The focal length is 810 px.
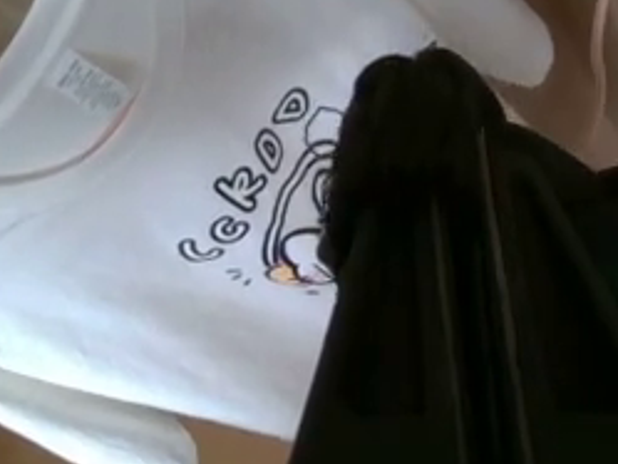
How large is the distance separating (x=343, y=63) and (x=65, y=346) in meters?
0.29

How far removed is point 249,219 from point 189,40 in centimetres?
16.2

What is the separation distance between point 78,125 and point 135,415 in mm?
282

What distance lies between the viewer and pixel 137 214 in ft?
1.93

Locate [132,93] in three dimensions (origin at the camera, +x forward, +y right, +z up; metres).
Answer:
(0.520, -0.110, 0.088)

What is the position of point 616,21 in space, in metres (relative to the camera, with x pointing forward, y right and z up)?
(0.731, 0.291, 0.199)

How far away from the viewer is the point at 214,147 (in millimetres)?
587

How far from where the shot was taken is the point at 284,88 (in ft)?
2.00

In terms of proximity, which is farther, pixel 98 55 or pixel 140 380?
pixel 140 380

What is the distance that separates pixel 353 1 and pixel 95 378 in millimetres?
341

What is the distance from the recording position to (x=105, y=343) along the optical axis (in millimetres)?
624

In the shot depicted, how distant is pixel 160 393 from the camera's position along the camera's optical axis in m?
0.69

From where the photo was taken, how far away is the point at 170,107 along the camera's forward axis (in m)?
0.55

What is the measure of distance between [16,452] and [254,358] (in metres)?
1.34

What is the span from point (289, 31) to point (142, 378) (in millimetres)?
300

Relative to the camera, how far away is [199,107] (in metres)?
0.56

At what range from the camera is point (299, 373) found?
814 millimetres

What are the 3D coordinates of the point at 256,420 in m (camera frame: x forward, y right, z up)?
(0.781, -0.047, -0.178)

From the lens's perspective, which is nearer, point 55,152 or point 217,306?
point 55,152

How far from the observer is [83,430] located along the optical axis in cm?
63.9
